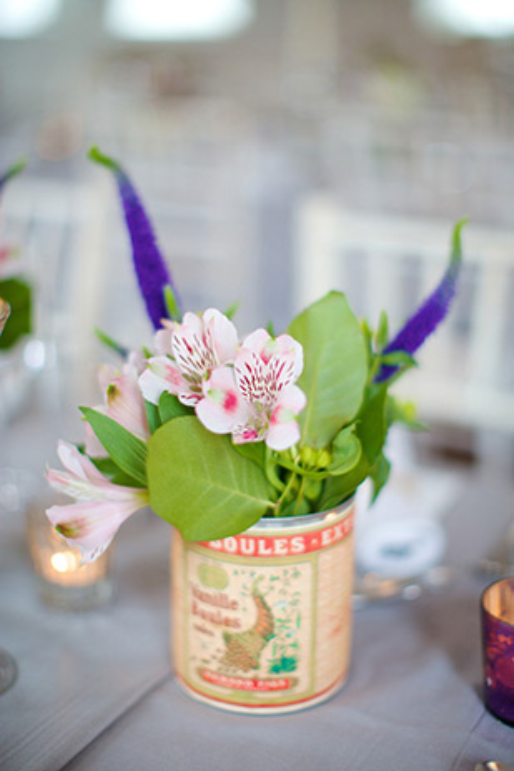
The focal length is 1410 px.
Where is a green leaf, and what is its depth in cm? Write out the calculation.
Location: (330, 368)
Edge pixels: (325, 446), (333, 293)
Span in the image = √((333 - 325)² + (446 - 293)²) = 153 px
True span ≈ 7.9 cm
Depth = focal length × true span / span in the image = 1410 × 7.9 / 153 = 72.8 cm
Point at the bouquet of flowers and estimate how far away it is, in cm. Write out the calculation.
Location: (237, 411)
Edge pixels: (47, 474), (446, 311)
Span in the image = √((446 - 47)² + (474 - 311)²) = 431 px
True span ≈ 21.9 cm
Depth = focal length × true span / span in the image = 1410 × 21.9 / 431 = 71.6 cm
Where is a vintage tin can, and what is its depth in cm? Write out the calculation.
Location: (265, 613)
Edge pixels: (203, 700), (351, 500)
Span in the image = √((351 - 203)² + (700 - 500)²) = 249 px
True span ≈ 13.1 cm
Depth = focal length × true span / span in the image = 1410 × 13.1 / 249 = 74.2 cm
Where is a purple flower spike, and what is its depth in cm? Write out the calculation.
Location: (142, 245)
Edge pixels: (97, 148), (165, 318)
Span in the image = √((165 - 97)² + (318 - 148)²) = 183 px
True span ≈ 9.7 cm
Depth = focal length × true span / span in the image = 1410 × 9.7 / 183 = 74.7 cm
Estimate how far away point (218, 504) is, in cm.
70.6
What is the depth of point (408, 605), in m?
0.873
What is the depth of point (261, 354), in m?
0.675
